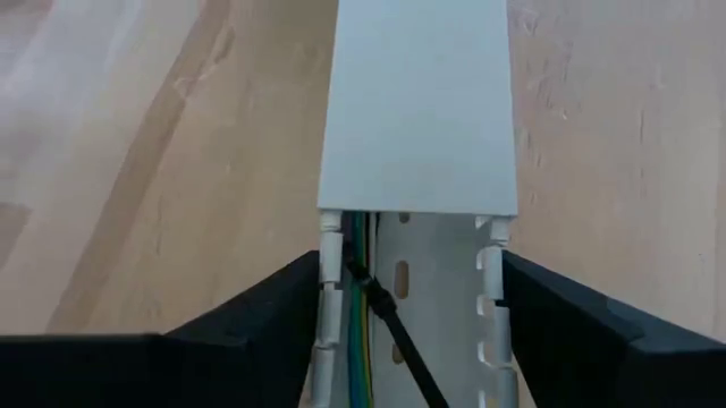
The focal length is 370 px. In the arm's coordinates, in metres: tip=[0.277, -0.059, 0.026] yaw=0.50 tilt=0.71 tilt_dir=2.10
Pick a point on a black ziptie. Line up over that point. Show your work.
Black ziptie: pixel (406, 345)
Where the gripper would land: (395, 284)
Error right in the picture ≈ 0.002 m
Error up in the picture ≈ -0.021 m
Picture right, in the arm's axes = (cos(yaw), sin(yaw)) = (cos(0.50), sin(0.50)) = (0.878, 0.479)
Picture up, in the arm's axes = (-sin(yaw), cos(yaw)) = (-0.479, 0.878)
Move = error right · picture right + error up · picture up = 0.002 · (0.878, 0.479) + (-0.021) · (-0.479, 0.878) = (0.012, -0.017) m
Target = tip + move = (0.277, -0.059) + (0.012, -0.017) = (0.289, -0.076) m
Distance to move = √(0.012² + (-0.017)²) = 0.021 m
Lined up to begin with (within 0.02 m)? 0.021 ≥ 0.02, so no
